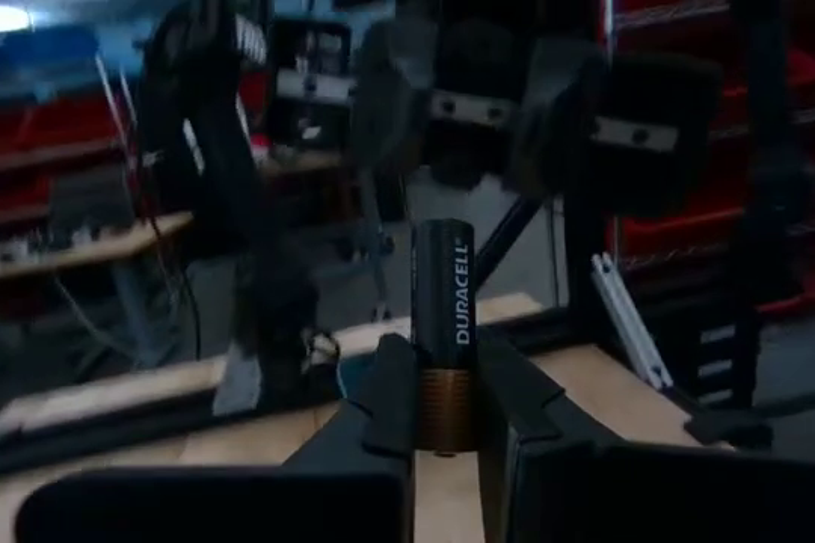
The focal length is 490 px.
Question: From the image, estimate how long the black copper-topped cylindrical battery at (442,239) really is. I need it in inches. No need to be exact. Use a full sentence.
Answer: The true length of the black copper-topped cylindrical battery at (442,239), not its pixel size, is 2 in.

